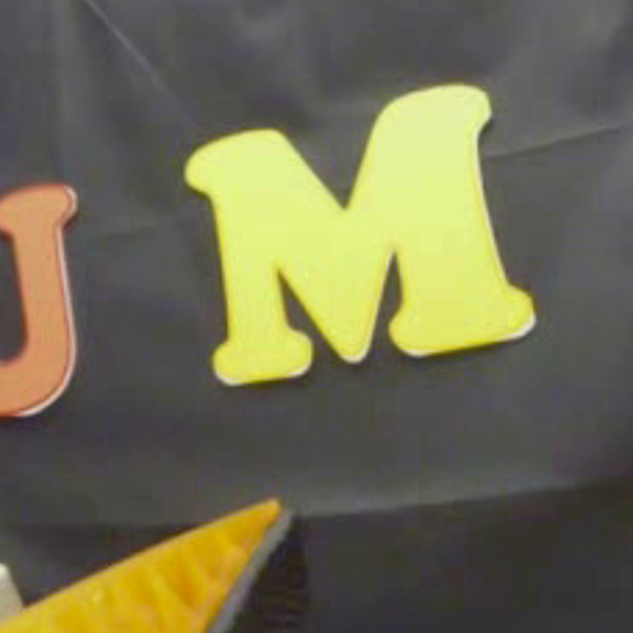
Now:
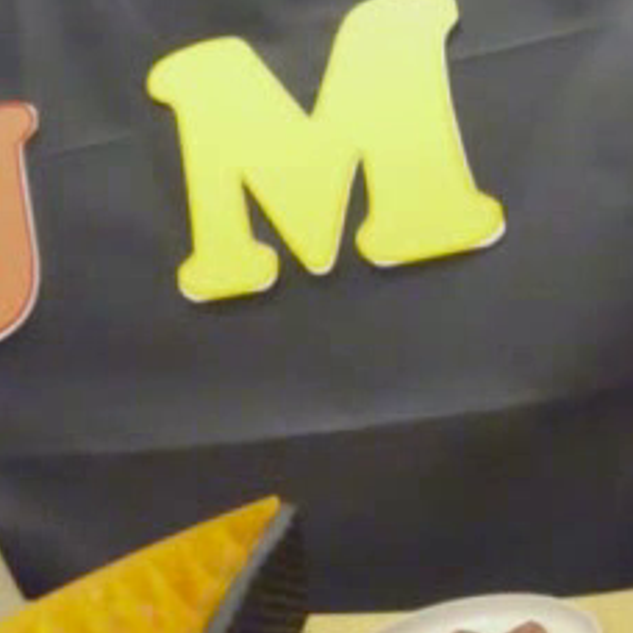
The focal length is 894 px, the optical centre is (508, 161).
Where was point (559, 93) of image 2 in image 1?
[589, 190]
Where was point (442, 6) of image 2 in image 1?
[475, 104]
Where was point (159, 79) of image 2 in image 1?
[196, 168]
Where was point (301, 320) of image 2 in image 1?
[333, 405]
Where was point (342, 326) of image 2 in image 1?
[374, 411]
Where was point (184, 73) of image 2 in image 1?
[221, 163]
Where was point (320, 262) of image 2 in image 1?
[354, 350]
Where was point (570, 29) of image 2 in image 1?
[600, 127]
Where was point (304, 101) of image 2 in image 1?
[339, 194]
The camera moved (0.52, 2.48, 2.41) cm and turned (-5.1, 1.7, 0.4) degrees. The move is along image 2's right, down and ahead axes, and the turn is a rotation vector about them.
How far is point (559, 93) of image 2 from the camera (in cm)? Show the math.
In image 1: (589, 190)
Lens distortion: too large to triangulate
Depth ≈ 86.0 cm
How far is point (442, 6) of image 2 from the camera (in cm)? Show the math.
In image 1: (475, 104)
Lens distortion: too large to triangulate
Depth ≈ 89.6 cm
